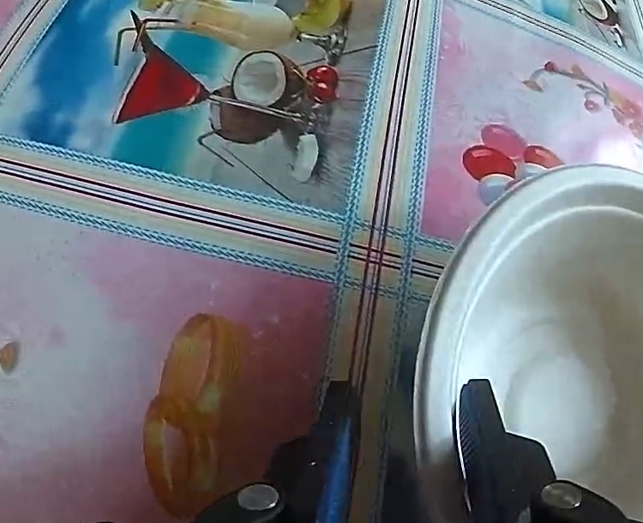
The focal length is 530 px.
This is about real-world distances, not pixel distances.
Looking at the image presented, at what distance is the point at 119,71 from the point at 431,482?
15.8cm

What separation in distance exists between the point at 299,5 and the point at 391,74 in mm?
48

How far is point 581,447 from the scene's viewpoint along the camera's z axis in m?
0.143

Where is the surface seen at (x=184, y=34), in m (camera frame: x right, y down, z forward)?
(-0.052, -0.081, 0.176)

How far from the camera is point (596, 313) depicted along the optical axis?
14.7 centimetres

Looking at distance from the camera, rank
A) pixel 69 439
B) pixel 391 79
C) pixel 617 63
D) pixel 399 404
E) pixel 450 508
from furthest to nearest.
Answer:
1. pixel 617 63
2. pixel 391 79
3. pixel 399 404
4. pixel 69 439
5. pixel 450 508

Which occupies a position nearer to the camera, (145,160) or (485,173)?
(145,160)

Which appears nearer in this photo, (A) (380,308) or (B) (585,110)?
(A) (380,308)

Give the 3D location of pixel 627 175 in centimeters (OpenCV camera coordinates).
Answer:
(8.4, -2.4, 12.7)

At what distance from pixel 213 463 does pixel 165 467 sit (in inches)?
0.51

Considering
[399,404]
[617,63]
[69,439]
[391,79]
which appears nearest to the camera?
[69,439]

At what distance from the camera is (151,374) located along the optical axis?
0.439ft

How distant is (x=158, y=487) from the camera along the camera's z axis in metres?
0.123

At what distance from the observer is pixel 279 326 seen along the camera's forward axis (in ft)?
0.476

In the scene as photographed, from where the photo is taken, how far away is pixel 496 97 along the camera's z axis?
0.194 m

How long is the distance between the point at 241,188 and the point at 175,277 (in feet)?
0.111

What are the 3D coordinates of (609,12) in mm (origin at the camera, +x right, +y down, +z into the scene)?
(161, -147, 249)

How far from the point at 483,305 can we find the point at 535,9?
178 millimetres

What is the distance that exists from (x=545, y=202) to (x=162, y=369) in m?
0.108

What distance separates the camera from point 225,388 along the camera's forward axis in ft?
0.447

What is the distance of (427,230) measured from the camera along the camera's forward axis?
165mm

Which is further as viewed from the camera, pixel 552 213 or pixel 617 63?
pixel 617 63

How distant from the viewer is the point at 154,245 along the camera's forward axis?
147 millimetres
